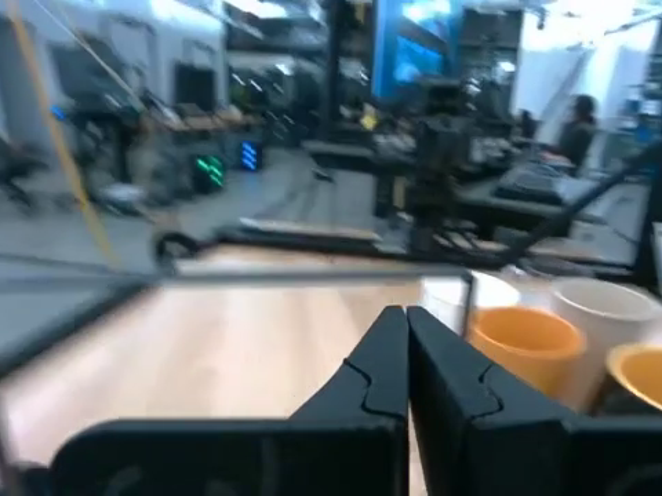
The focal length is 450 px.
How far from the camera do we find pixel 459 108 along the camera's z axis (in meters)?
0.584

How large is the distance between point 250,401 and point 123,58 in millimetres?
5619

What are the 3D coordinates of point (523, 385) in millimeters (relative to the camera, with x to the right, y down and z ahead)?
(29, 21, 65)

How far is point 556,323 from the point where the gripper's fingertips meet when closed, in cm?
28.0

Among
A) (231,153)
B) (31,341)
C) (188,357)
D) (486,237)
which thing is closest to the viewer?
(188,357)

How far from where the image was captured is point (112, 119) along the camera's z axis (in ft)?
15.892

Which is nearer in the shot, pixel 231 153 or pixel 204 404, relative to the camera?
pixel 204 404

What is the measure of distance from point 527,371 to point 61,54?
546.3cm

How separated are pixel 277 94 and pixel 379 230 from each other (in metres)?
5.096

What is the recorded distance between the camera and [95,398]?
15.37 inches

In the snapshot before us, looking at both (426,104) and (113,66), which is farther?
(113,66)

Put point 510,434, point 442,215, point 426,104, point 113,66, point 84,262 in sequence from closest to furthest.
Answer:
point 510,434
point 426,104
point 442,215
point 84,262
point 113,66

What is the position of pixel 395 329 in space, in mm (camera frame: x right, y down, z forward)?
(13, 17, 89)

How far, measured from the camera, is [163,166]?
5.210m

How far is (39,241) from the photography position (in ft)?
12.068

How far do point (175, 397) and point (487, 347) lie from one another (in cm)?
22.8

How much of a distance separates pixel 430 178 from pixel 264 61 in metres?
5.314

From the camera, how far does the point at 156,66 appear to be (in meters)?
5.185

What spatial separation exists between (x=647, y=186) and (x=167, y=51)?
5.503 m

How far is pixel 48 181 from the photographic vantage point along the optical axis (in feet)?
16.413

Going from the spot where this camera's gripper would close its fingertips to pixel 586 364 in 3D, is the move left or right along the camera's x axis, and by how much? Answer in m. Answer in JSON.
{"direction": "right", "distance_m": 0.198}

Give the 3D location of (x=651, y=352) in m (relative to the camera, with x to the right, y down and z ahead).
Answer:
(0.216, 0.070, 0.282)

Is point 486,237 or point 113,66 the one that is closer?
point 486,237

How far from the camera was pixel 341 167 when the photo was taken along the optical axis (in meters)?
1.302

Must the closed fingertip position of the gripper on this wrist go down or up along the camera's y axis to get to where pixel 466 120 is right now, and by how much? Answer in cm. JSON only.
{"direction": "up", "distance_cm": 18.6}

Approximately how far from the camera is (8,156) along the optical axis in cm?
452.4

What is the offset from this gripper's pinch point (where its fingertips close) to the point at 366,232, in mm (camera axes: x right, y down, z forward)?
(54, -52, 793)
